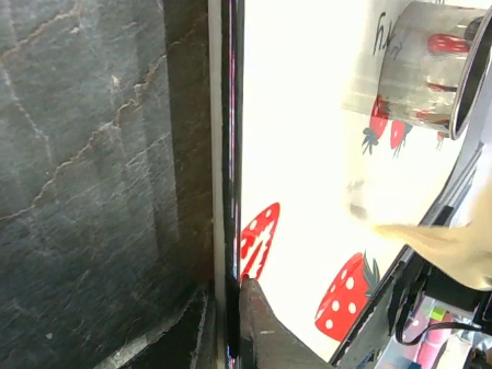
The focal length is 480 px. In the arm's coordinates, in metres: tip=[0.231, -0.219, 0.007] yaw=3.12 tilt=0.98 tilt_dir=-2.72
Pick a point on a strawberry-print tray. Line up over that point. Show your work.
Strawberry-print tray: pixel (346, 170)
Going straight down, the gripper lands at: (214, 282)
Gap right in the image ~ 0.098 m
Gap up in the image ~ 0.006 m
Image right, in the arm's axes = (cos(yaw), sin(yaw)) = (cos(3.12), sin(3.12)) = (-1.000, 0.022)
Image up, in the arm's axes = (-sin(yaw), cos(yaw)) = (-0.022, -1.000)
Move = gap right * image right + gap up * image up = 0.098 * (-1.000, 0.022) + 0.006 * (-0.022, -1.000) = (-0.098, -0.004) m
Goal = tip + move = (0.231, -0.219) + (-0.098, -0.004) = (0.133, -0.223) m
Distance to move = sqrt((-0.098)**2 + (-0.004)**2) = 0.098 m
Lined up before moving (within 0.02 m)? 0.098 >= 0.02, so no
